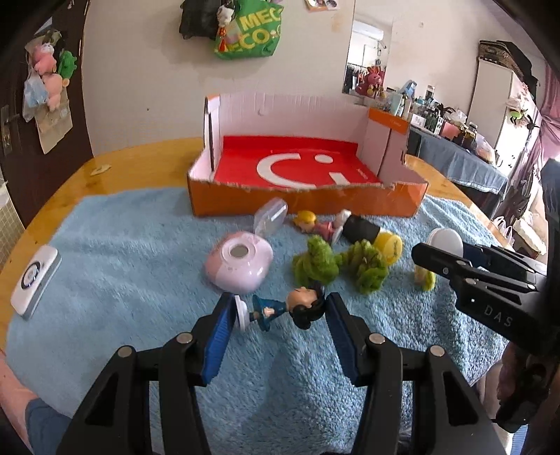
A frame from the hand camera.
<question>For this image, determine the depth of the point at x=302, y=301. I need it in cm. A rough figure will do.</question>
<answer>The point at x=302, y=301 is at a depth of 11 centimetres.</answer>
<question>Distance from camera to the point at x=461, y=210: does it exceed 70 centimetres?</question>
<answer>nope</answer>
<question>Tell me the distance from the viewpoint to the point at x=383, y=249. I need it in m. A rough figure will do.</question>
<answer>Along the camera's viewing axis, the point at x=383, y=249 is 0.17 metres out.</answer>
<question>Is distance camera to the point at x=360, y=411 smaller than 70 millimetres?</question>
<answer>nope</answer>
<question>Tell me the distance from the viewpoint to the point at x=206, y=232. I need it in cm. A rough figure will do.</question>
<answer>The camera sees the point at x=206, y=232 at a depth of 20 centimetres.</answer>
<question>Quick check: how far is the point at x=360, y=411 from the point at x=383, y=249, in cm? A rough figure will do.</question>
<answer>In the real scene, the point at x=360, y=411 and the point at x=383, y=249 are separated by 13 centimetres, point to point.</answer>
